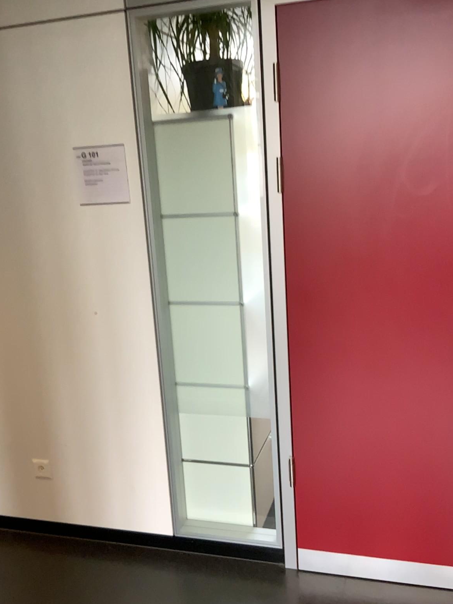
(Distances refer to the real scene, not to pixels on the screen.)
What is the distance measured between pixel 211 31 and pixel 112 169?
666 millimetres

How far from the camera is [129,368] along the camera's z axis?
2.51m

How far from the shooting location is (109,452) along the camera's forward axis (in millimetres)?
2645

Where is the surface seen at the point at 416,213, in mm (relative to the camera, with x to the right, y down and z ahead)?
(626, -293, 2071)

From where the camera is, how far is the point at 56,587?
2.46 m

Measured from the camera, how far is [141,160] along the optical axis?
231 centimetres

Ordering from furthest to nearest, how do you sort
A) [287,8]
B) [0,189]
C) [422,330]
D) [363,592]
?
[0,189], [363,592], [422,330], [287,8]

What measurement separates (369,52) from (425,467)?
1444 millimetres

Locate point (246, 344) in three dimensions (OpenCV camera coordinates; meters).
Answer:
(0.08, 0.17, 2.44)

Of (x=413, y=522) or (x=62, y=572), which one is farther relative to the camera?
(x=62, y=572)

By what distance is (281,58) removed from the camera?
2.07 meters

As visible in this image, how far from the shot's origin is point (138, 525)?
8.87 ft

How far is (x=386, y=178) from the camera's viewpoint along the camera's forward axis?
2.07m

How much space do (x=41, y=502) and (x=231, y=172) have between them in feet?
5.59

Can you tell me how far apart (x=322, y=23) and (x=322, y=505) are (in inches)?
68.3

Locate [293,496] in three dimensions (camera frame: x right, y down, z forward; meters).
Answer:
(0.26, 0.76, 2.43)

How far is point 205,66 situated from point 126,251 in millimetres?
790

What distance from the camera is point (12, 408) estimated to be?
2743mm

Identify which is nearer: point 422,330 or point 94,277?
point 422,330

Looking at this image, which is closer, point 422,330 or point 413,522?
point 422,330

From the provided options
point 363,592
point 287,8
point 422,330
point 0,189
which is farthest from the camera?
point 0,189

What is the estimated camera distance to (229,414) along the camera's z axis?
8.41ft

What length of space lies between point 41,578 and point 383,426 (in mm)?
1497
